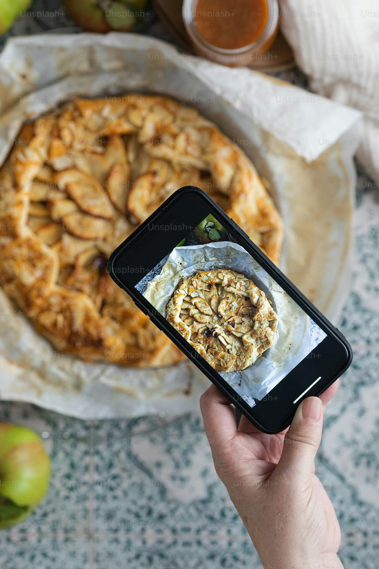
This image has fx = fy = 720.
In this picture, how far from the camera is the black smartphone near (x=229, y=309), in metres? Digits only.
0.448
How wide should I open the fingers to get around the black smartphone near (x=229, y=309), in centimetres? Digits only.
7.9
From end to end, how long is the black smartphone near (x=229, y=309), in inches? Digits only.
5.9
